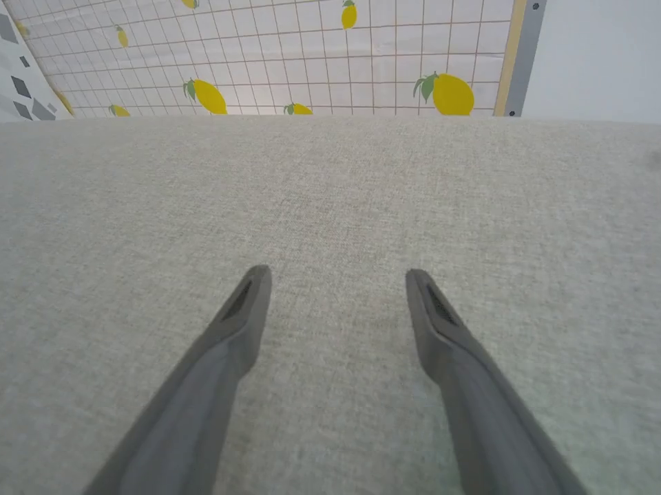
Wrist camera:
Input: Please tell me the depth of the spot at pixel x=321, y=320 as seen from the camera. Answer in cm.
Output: 11.7cm
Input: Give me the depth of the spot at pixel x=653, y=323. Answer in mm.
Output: 107mm
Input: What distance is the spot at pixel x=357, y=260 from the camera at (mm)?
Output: 137mm
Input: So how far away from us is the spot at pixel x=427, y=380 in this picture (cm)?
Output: 10.0cm
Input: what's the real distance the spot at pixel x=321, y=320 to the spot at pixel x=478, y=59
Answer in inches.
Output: 27.2in
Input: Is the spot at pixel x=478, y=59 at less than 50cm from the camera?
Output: no
